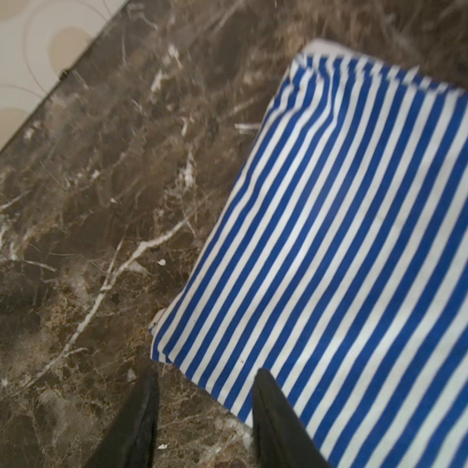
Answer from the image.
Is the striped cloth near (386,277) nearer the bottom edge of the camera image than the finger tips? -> No.
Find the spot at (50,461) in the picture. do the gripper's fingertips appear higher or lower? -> In the picture, the gripper's fingertips appear higher than the spot at (50,461).
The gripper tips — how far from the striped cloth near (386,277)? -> The gap is 4.6 in.
